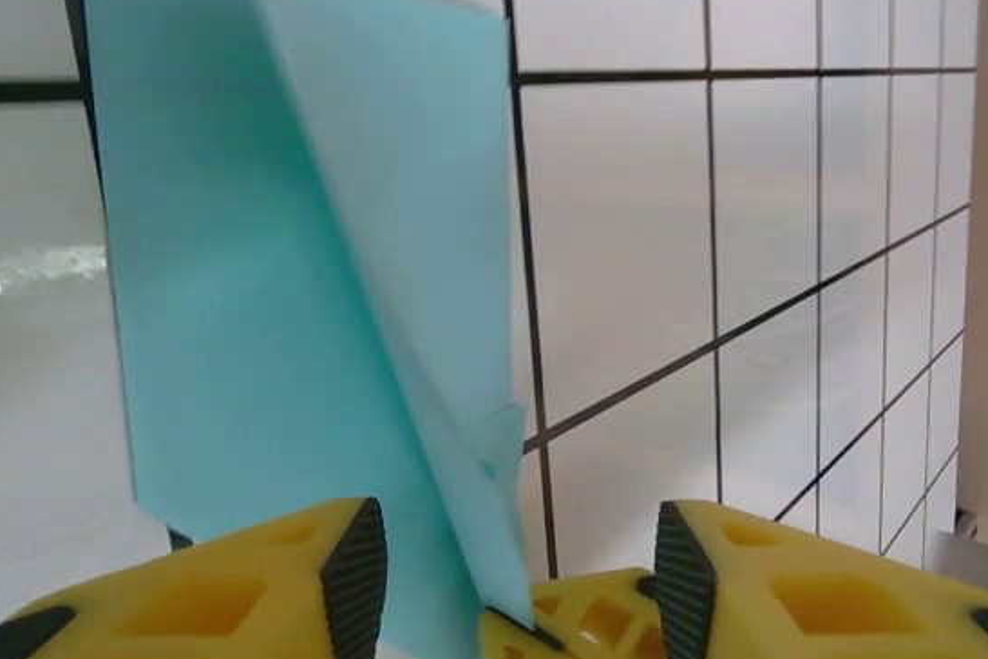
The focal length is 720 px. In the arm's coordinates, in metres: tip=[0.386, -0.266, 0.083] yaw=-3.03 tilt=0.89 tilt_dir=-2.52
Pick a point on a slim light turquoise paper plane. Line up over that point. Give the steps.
Slim light turquoise paper plane: at (315, 319)
Where the gripper would land: (257, 424)
Offset right in the picture ≈ 0.013 m
Offset up in the picture ≈ 0.020 m
Picture right, in the arm's axes = (cos(yaw), sin(yaw)) = (cos(-3.03), sin(-3.03)) = (-0.994, -0.111)
Picture up, in the arm's axes = (-sin(yaw), cos(yaw)) = (0.111, -0.994)
Move = offset right × picture right + offset up × picture up = 0.013 × (-0.994, -0.111) + 0.020 × (0.111, -0.994) = (-0.011, -0.021) m
Target = tip + move = (0.386, -0.266) + (-0.011, -0.021) = (0.375, -0.287) m
Distance to move = √((-0.011)² + (-0.021)²) = 0.024 m
Lined up already (within 0.02 m)? 0.024 ≥ 0.02, so no
